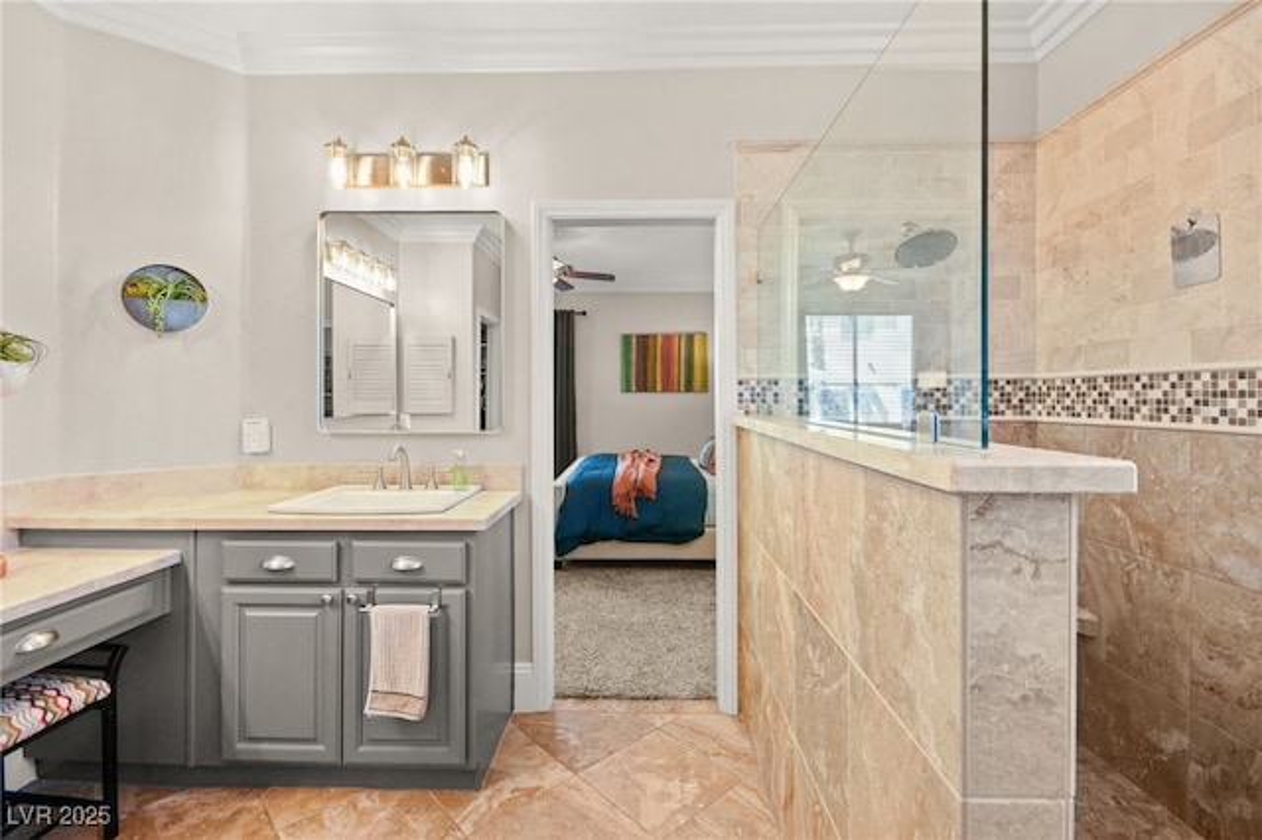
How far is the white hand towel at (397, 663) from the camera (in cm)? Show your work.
Opposite edges: (400, 603), (397, 719)
Real span ~ 34.7 cm
Apparent span = sqrt((400 - 397)**2 + (719 - 603)**2) = 116 px
Focal length ~ 620 px
Distance = focal length * real span / apparent span = 620 * 34.7 / 116 = 185.5 cm
